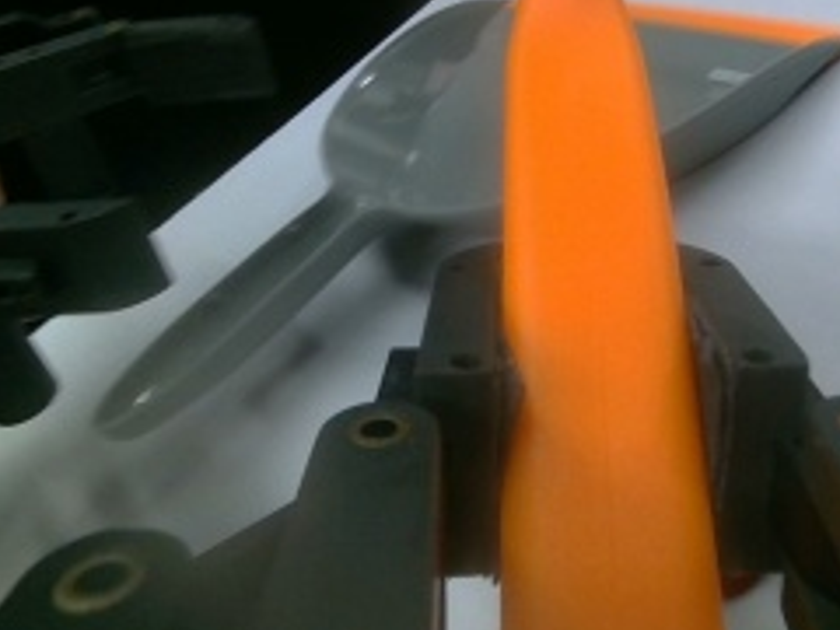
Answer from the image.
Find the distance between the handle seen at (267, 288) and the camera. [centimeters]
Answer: 23.4 cm.
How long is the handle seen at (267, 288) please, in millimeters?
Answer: 101 mm.
